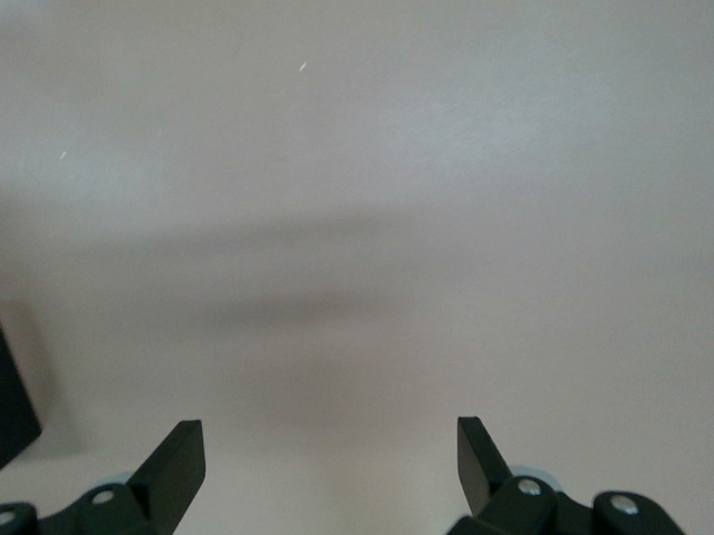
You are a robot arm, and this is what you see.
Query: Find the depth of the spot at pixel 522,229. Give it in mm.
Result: 531 millimeters
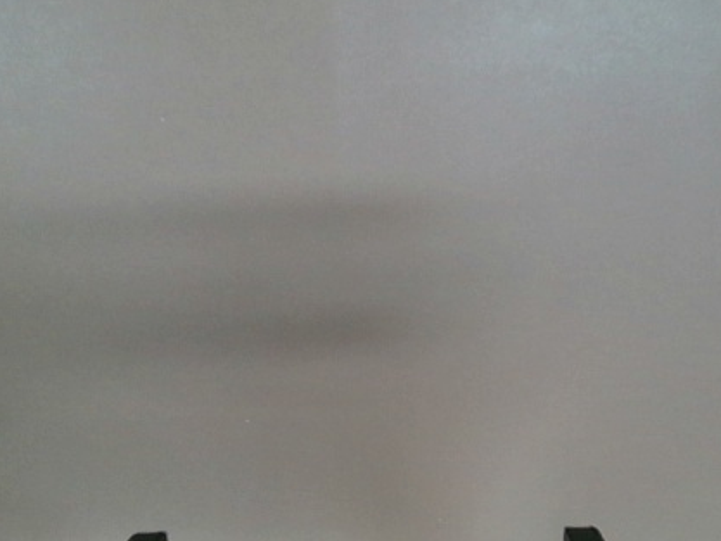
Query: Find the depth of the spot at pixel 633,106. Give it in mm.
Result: 540 millimeters
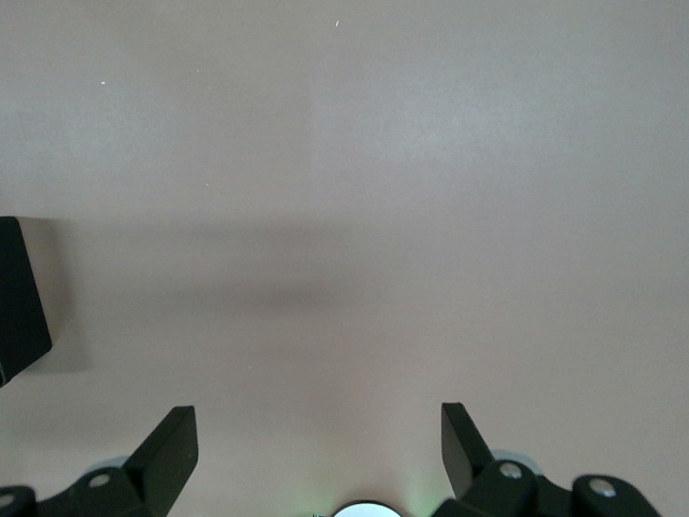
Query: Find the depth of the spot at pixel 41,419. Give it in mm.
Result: 710 millimeters
